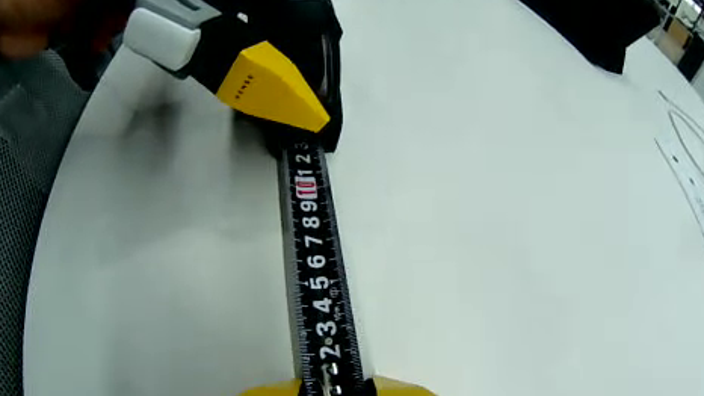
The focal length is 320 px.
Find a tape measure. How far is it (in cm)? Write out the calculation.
Pixel: (322, 319)
Endpoints: (287, 279), (343, 269)
Span in pixels = √((343 − 287)² + (279 − 269)²) = 57 px
Actual span ≈ 2.4 cm
Distance = focal length × actual span ÷ span in pixels = 320 × 2.4 ÷ 57 = 13.5 cm
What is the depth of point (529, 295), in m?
0.139
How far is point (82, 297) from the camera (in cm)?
14.2
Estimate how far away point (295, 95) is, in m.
0.127
